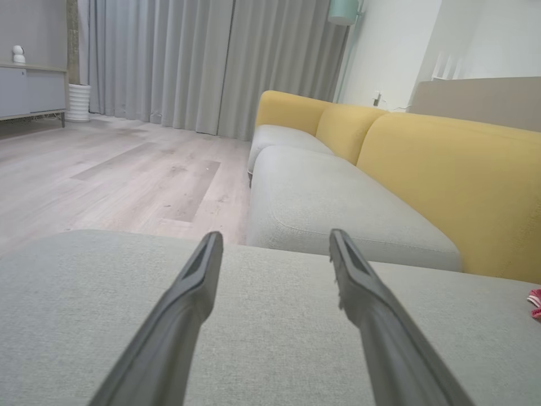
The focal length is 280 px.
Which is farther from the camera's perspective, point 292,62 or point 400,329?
point 292,62

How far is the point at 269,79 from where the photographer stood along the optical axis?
3.578 metres

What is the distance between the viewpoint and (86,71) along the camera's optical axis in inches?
132.85

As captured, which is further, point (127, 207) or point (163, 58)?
point (163, 58)

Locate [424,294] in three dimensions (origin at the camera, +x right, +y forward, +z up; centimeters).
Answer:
(23.4, 40.7, -13.9)

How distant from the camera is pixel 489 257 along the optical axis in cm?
70.1

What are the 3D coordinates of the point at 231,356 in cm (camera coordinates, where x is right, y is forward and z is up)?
(-3.7, 25.3, -14.5)

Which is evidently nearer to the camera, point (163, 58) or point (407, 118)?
point (407, 118)

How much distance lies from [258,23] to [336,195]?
10.819ft

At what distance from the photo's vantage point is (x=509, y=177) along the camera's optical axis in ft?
2.252

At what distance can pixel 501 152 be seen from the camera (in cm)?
73.6

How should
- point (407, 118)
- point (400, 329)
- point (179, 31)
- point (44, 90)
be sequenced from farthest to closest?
point (179, 31), point (44, 90), point (407, 118), point (400, 329)

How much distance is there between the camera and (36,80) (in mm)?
2107

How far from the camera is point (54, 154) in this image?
1841 millimetres

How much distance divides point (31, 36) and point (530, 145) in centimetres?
352.9

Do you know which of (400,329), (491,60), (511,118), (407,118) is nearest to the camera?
(400,329)

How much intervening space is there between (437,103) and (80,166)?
214.4 centimetres

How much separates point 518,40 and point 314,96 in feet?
8.243

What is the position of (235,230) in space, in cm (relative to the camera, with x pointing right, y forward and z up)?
(-16.4, 130.9, -13.3)

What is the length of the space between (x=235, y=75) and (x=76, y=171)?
249.6 centimetres

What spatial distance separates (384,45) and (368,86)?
0.335m

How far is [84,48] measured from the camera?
329.8 cm

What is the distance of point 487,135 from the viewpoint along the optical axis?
0.821 metres
